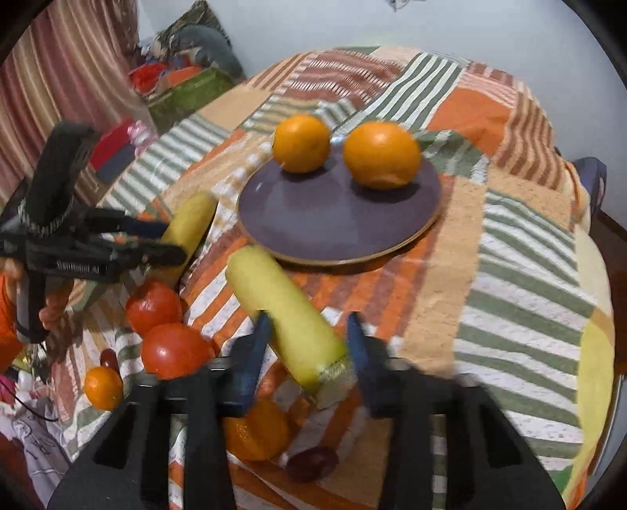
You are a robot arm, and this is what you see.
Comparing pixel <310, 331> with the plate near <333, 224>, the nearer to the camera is pixel <310, 331>.
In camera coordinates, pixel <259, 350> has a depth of 3.7 inches.
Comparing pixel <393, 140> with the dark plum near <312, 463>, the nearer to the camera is the dark plum near <312, 463>.
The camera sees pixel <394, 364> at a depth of 3.1 inches.
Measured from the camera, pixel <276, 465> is 3.8 inches away.
